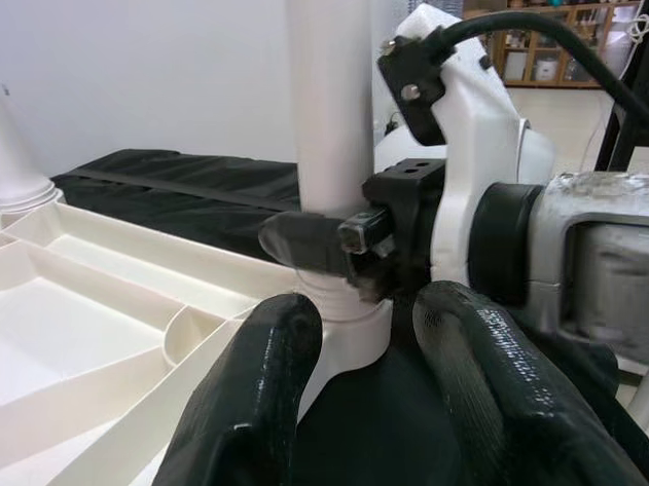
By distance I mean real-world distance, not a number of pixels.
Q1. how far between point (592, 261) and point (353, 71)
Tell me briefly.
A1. They're about 111 mm apart.

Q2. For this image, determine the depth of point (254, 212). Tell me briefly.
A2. 422 mm, roughly.

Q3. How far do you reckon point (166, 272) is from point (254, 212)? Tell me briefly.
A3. Straight line: 130 mm.

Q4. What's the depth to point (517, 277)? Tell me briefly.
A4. Estimated at 136 mm.

